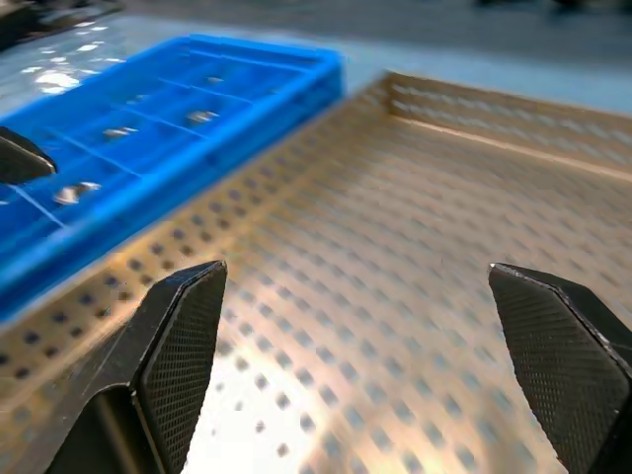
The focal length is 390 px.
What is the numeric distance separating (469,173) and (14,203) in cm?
33.0

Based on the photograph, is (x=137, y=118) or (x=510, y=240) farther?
(x=137, y=118)

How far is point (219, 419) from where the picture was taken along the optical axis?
0.592 ft

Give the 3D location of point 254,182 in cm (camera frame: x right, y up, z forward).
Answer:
(-3.5, 3.7, 25.7)

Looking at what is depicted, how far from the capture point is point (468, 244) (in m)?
0.234

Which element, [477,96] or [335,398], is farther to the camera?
[477,96]

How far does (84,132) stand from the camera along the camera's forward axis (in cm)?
34.6

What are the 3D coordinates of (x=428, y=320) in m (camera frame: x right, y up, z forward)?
(0.062, -0.042, 0.201)

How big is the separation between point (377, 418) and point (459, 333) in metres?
0.059

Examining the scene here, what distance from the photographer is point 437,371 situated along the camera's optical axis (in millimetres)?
180

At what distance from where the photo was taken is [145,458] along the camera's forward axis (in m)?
0.062

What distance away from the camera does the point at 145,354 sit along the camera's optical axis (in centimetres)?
6.2

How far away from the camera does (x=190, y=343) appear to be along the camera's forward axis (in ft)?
0.251

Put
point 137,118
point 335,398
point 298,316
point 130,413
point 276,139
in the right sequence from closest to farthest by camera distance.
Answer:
point 130,413, point 335,398, point 298,316, point 276,139, point 137,118

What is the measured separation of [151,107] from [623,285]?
390mm

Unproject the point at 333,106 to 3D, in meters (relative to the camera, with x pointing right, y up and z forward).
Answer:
(0.020, 0.102, 0.298)

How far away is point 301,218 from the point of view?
0.271 meters

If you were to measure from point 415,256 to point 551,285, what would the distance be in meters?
0.155

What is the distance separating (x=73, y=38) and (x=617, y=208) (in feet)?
3.295

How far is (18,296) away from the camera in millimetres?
193

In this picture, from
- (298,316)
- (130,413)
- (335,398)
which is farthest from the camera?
(298,316)

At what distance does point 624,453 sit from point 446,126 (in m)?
0.304

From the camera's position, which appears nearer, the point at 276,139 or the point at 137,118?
the point at 276,139
